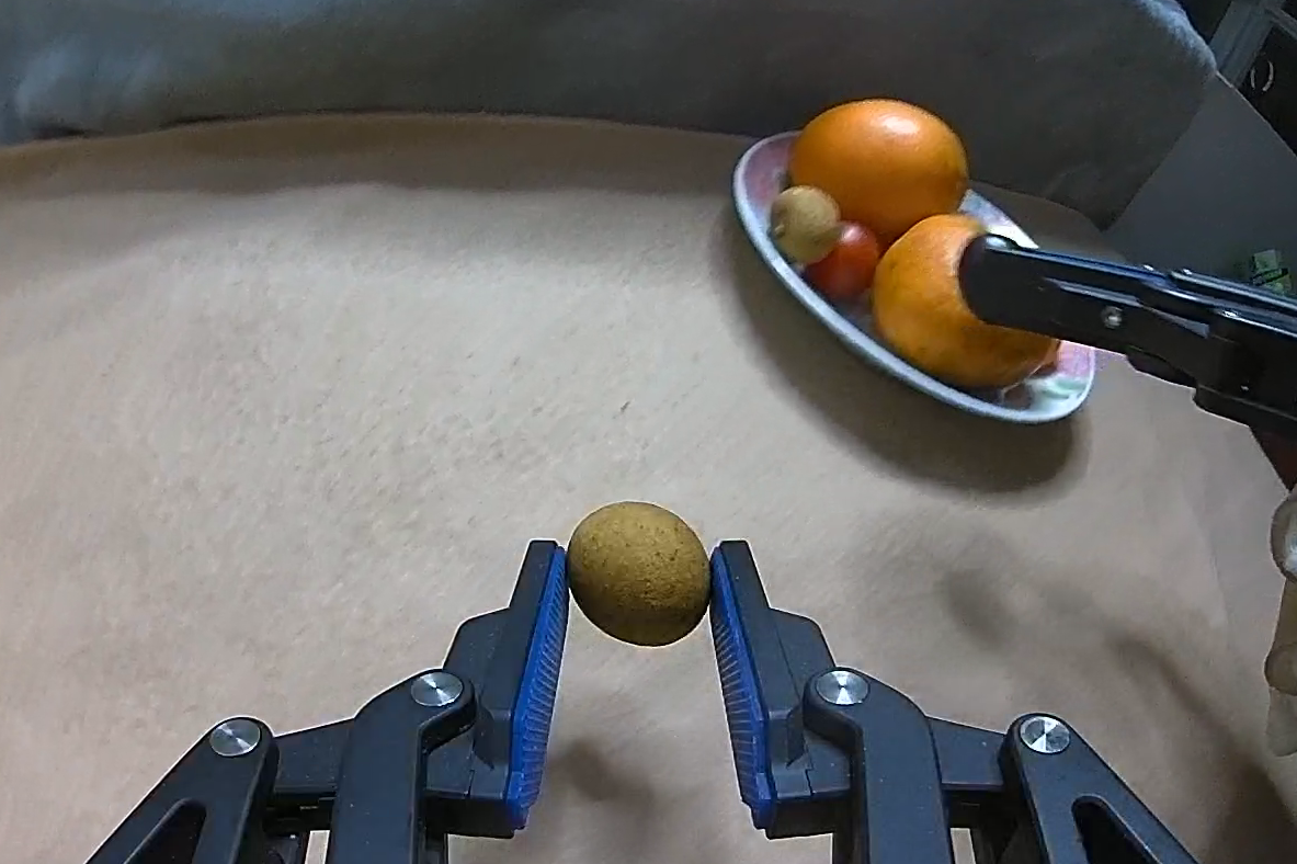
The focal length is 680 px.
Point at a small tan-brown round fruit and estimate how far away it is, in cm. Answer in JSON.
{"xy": [638, 589], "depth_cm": 11.1}
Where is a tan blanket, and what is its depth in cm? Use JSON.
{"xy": [213, 427], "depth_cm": 16.1}
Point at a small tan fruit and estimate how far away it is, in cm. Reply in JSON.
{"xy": [805, 220], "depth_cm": 22.8}
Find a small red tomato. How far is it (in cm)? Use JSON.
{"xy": [843, 259], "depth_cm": 24.6}
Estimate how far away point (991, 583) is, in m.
0.192
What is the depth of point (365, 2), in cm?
19.5
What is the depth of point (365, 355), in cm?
19.0
